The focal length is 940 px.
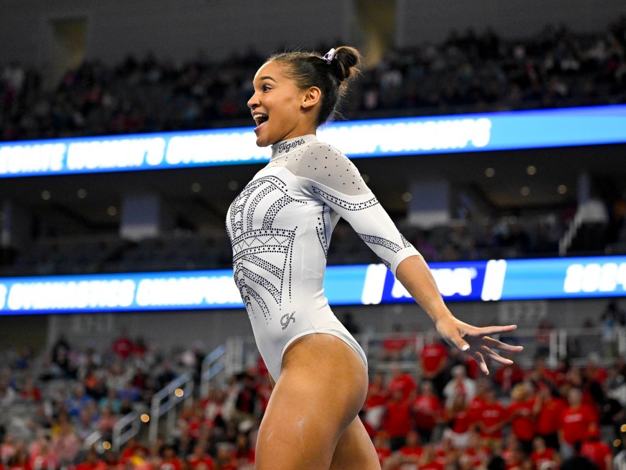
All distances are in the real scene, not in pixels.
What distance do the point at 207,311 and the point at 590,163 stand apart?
10.3 meters

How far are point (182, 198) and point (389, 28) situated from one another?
8.32m

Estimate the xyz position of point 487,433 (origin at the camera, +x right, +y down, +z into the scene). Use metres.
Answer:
(2.22, 2.52, 11.83)

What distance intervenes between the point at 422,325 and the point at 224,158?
20.6 ft

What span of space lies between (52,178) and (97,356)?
5807 millimetres

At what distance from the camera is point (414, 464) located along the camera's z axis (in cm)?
1132

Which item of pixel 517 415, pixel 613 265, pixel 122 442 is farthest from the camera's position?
pixel 613 265

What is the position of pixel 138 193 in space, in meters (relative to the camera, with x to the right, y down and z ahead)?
(-4.95, -1.16, 26.59)

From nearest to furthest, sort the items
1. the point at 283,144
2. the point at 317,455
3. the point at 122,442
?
1. the point at 317,455
2. the point at 283,144
3. the point at 122,442

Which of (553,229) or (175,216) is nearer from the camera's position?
(553,229)

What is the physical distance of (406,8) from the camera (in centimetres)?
2763

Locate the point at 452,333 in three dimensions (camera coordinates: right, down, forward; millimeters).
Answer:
(389, 275, 2617)

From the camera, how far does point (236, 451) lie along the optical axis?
514 inches

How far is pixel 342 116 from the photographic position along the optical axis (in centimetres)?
338

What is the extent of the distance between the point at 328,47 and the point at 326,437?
2424 centimetres

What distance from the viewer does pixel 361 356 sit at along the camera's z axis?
2935mm

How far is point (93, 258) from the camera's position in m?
23.7

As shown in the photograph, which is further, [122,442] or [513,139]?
[513,139]

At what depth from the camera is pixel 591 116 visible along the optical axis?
67.1ft

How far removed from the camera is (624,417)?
12371 millimetres

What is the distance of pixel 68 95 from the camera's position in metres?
27.1

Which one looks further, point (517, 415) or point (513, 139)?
point (513, 139)

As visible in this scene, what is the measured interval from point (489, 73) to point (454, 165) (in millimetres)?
2372
